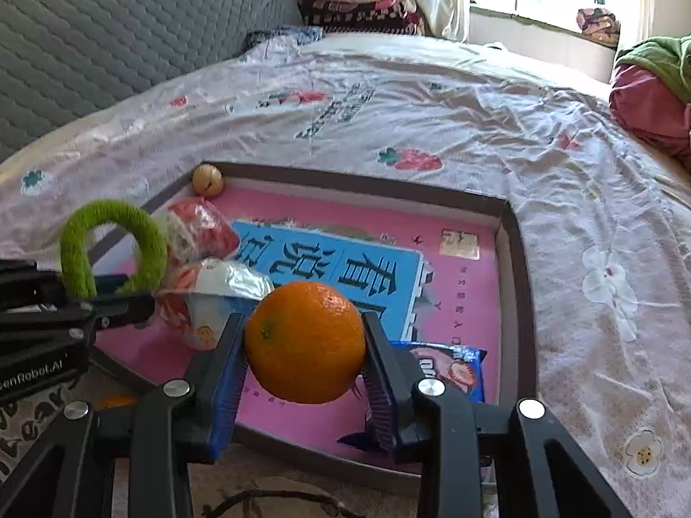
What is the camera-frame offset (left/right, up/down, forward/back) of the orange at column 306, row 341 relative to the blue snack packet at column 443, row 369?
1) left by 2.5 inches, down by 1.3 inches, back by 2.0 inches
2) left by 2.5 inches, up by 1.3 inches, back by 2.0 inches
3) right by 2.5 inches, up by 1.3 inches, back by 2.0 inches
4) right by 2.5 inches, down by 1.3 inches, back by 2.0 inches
2
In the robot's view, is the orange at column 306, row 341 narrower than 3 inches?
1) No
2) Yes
2
